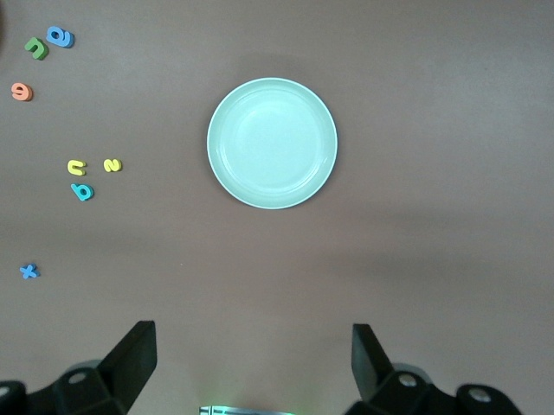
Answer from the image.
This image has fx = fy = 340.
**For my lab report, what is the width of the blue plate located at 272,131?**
That'd be about 19.8 cm.

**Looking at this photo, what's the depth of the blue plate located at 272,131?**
It's roughly 52.7 cm from the lens.

